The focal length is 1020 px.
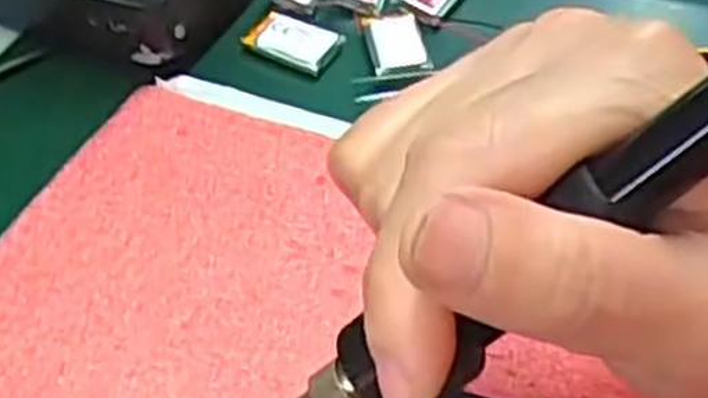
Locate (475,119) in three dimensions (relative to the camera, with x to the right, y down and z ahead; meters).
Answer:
(0.020, -0.013, 0.171)

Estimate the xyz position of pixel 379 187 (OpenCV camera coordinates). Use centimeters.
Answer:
(0.5, -0.2, 18.5)

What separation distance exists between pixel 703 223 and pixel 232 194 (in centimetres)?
16.3

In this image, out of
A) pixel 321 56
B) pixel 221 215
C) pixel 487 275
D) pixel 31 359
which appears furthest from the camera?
pixel 321 56

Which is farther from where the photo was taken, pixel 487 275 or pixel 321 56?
pixel 321 56

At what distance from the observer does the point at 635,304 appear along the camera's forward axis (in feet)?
0.510

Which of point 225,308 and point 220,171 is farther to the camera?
point 220,171

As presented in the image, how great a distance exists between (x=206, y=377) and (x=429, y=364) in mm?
115

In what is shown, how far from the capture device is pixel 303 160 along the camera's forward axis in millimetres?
318

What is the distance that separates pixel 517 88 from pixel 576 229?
33 mm

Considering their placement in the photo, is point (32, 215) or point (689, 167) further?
point (32, 215)

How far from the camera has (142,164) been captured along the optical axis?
316 millimetres

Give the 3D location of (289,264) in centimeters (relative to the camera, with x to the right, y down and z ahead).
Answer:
(-1.8, 1.8, 29.1)

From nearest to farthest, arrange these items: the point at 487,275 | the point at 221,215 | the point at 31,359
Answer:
the point at 487,275
the point at 31,359
the point at 221,215

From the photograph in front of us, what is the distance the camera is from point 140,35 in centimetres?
33.7

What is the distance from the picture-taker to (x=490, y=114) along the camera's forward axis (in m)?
0.170

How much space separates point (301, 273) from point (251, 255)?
0.62 inches

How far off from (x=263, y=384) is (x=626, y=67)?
0.136 metres

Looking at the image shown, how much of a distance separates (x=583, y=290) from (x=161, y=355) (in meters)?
0.149

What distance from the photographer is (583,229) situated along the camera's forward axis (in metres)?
0.154

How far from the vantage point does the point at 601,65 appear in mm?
174

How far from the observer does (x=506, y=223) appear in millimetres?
152

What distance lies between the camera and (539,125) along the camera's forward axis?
0.549ft
